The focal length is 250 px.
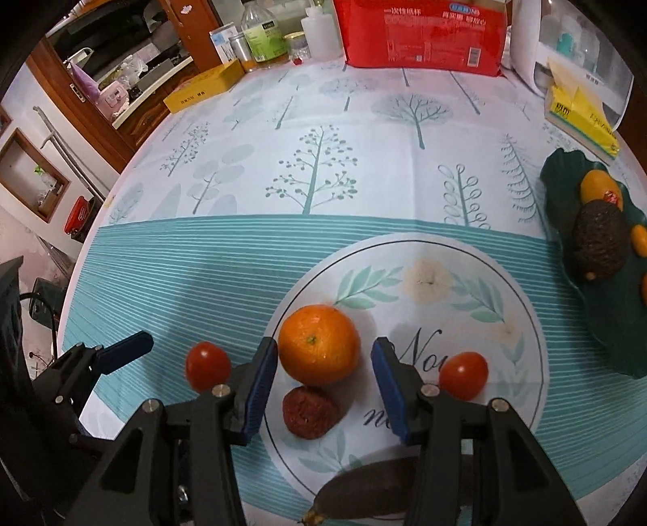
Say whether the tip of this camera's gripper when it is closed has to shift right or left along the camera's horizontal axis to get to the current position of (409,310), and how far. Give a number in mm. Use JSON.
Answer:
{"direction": "right", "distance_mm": 52}

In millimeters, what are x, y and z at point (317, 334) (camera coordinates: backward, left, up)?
(-119, 3, -27)

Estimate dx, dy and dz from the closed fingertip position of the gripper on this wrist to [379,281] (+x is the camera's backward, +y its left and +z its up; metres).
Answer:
(-0.029, -0.035, 0.035)

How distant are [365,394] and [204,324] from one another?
0.418ft

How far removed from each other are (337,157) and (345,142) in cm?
2.5

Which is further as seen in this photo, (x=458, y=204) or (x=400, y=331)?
(x=458, y=204)

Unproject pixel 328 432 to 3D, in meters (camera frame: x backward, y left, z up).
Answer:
(-0.129, -0.002, -0.093)

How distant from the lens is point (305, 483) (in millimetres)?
116

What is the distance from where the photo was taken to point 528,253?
0.459ft

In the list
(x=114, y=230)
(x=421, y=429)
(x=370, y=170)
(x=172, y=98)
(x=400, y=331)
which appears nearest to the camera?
(x=421, y=429)

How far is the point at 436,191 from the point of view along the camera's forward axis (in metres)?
0.176

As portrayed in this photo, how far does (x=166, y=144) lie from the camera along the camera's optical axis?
0.329m

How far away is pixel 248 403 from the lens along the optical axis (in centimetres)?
7.2

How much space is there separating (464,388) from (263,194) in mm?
213

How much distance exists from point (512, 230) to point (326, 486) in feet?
0.705

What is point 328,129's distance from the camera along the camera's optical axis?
0.232 m

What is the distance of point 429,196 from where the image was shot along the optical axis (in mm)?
175

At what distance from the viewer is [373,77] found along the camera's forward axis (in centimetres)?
27.3

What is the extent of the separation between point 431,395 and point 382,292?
88 mm

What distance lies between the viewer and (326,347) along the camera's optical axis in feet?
0.381

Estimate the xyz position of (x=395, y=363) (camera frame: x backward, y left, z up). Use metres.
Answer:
(-0.094, -0.029, -0.035)

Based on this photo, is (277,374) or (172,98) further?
(172,98)

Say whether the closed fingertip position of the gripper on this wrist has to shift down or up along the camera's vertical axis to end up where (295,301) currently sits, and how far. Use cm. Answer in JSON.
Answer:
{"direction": "up", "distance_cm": 2.1}

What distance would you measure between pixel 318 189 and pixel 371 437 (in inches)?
7.39

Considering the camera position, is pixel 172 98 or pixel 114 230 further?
pixel 172 98

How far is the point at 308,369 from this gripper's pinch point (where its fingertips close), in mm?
17

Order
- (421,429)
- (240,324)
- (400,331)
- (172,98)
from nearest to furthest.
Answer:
(421,429), (400,331), (240,324), (172,98)
